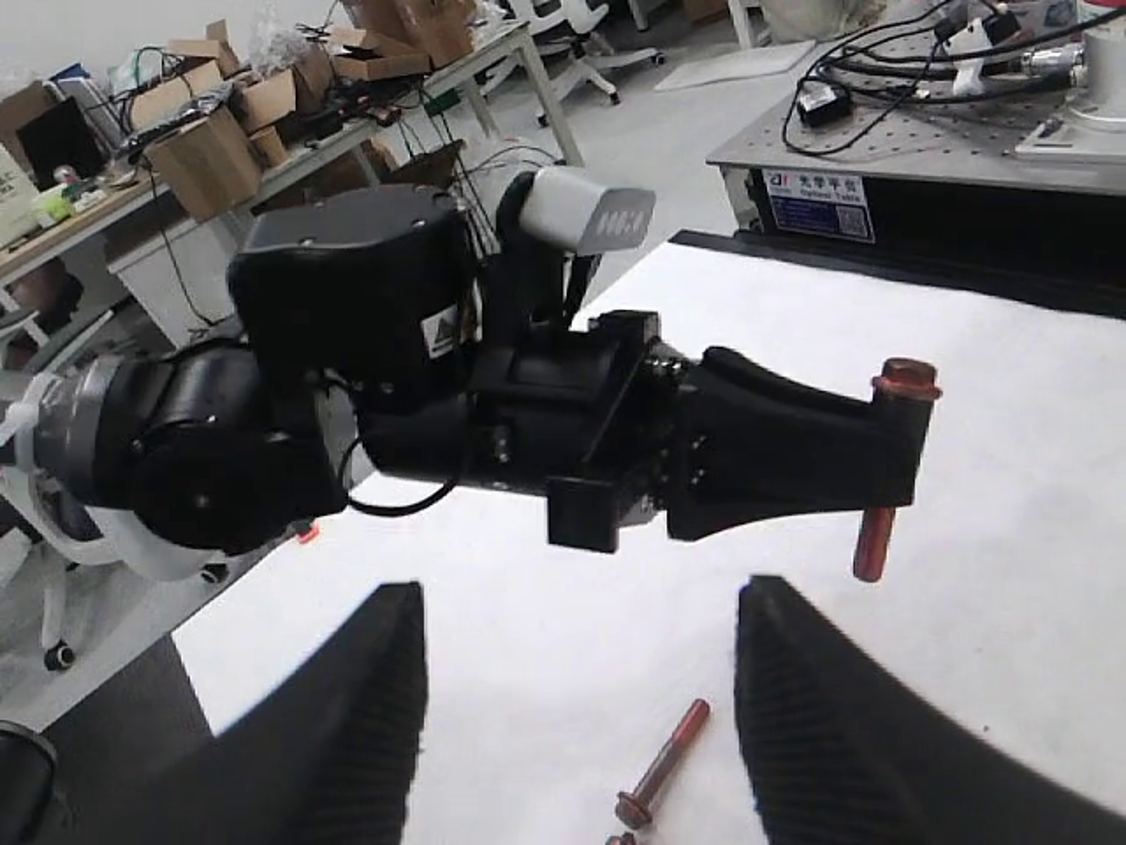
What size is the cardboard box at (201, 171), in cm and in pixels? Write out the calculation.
Actual span ≈ 21.4 cm
Opposite edges: (171, 190), (249, 144)
Span in the image = √((249 − 171)² + (190 − 144)²) = 91 px
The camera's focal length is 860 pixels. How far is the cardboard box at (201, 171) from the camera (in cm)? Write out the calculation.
Distance from the camera = focal length × actual span / span in the image = 860 × 21.4 / 91 = 202.2 cm
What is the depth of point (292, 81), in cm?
225.8
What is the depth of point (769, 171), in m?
0.831
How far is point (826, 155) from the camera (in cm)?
78.5
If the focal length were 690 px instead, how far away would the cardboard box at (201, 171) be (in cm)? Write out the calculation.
Distance from the camera = focal length × actual span / span in the image = 690 × 21.4 / 91 = 162.3 cm
